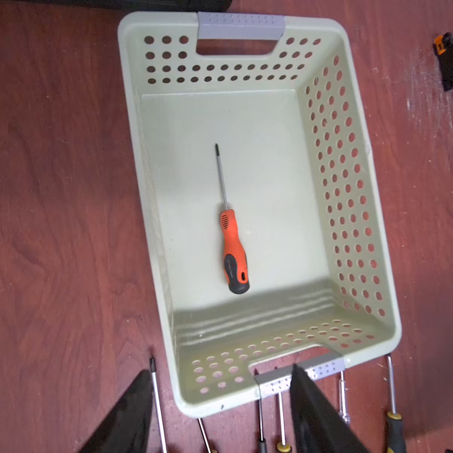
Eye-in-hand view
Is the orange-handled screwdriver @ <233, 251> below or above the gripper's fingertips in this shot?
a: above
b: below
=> a
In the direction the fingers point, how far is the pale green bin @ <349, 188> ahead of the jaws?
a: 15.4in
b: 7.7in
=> b
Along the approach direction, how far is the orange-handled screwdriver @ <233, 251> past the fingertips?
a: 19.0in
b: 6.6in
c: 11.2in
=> b
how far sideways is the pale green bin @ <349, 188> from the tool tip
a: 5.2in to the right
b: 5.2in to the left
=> a
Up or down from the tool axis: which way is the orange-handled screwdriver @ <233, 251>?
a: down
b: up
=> a
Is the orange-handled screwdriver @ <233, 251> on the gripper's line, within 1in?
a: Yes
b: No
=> b
